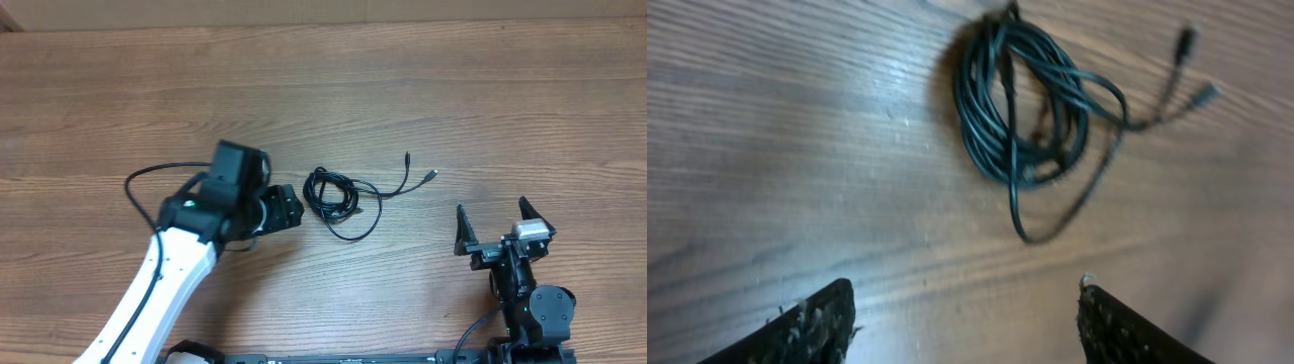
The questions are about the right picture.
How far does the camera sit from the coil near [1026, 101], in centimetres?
24.0 cm.
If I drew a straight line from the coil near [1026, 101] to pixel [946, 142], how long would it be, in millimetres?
68 mm.
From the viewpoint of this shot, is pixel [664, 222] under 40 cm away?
Yes.
